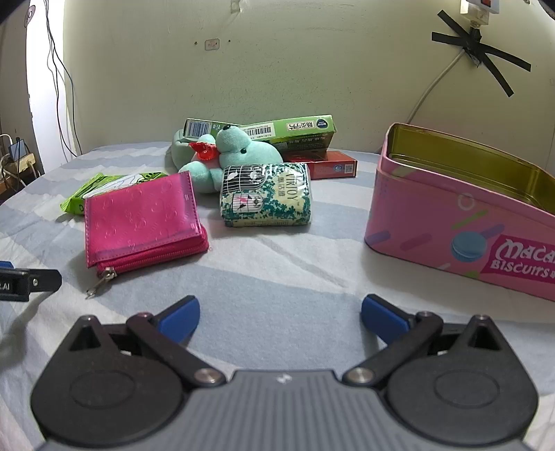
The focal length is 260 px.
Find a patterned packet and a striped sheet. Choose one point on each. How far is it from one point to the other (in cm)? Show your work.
Patterned packet: pixel (257, 194), depth: about 21.7 cm
Striped sheet: pixel (272, 290), depth: about 15.8 cm
Gap in the image plane: about 7.1 cm
Depth gap = 21.7 - 15.8 = 5.9 cm
Total distance = sqrt(gap in the image plane^2 + depth gap^2) = sqrt(7.1^2 + 5.9^2) = 9.2 cm
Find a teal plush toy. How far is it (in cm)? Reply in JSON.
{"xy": [236, 147], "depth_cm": 24.8}
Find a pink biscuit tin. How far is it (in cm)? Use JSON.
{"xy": [457, 205], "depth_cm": 14.5}
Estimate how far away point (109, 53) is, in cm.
41.1
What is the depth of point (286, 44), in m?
0.364
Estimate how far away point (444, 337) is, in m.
0.074
